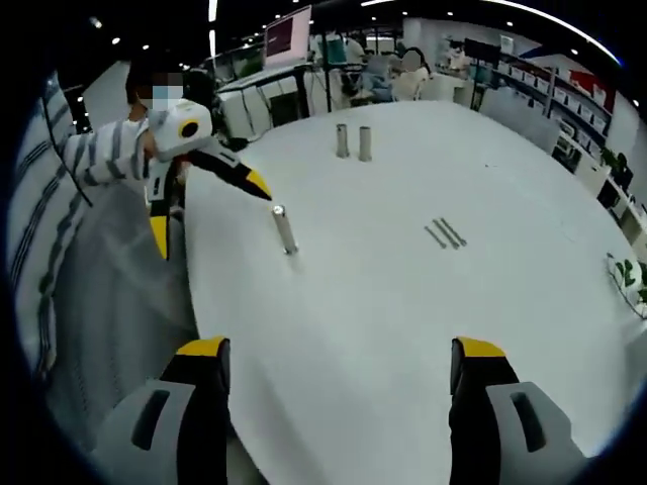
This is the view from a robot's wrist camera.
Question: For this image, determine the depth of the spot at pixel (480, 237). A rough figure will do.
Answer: 24 cm or so.

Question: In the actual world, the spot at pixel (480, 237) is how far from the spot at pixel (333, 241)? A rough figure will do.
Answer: It's about 20 cm.

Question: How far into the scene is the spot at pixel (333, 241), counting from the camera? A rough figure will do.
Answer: I'd estimate 26 cm.

